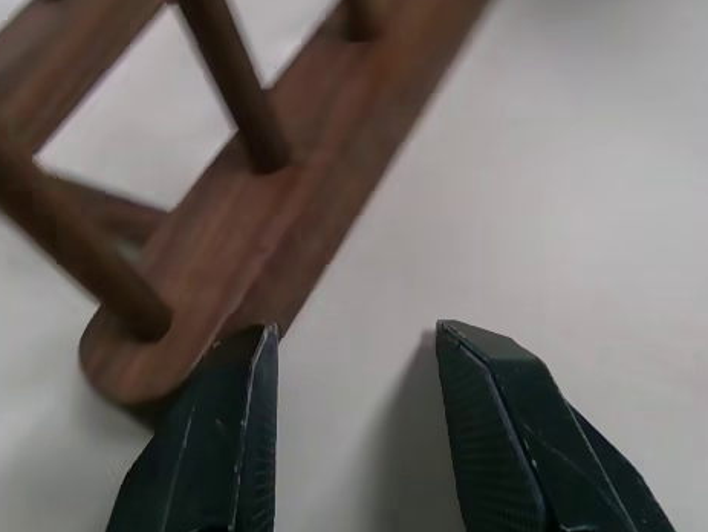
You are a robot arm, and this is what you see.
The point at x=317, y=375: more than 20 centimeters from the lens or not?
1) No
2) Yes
1
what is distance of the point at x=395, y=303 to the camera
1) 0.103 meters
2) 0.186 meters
1
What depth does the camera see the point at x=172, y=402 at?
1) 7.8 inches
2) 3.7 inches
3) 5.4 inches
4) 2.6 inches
2
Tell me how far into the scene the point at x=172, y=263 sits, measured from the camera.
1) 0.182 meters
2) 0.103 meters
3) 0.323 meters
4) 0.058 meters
2
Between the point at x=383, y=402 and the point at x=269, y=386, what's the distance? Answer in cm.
1.8 centimeters
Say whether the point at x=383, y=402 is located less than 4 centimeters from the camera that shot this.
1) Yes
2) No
2
